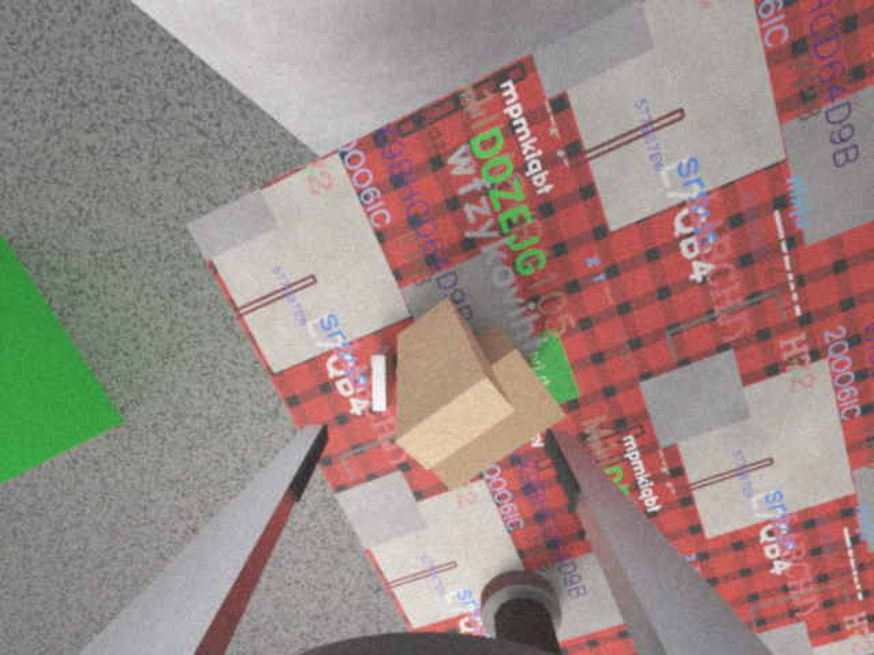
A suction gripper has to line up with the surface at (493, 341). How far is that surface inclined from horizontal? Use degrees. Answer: 90°
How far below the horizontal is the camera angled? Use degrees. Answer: 78°
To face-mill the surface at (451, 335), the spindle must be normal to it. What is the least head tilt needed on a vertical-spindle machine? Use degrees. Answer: 77°
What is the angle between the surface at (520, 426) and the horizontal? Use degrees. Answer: 0°
